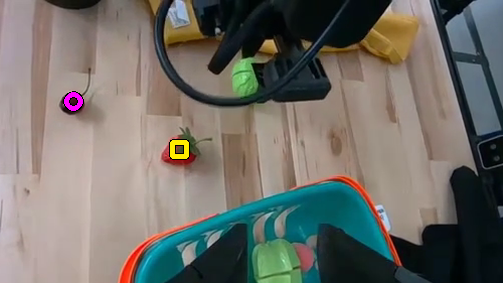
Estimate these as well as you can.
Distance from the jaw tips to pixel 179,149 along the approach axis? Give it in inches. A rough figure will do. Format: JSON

{"answer_in": 9}

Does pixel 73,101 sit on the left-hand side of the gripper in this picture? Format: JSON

{"answer": true}

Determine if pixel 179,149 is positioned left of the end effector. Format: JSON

{"answer": true}

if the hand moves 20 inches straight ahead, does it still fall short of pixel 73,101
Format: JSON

{"answer": false}

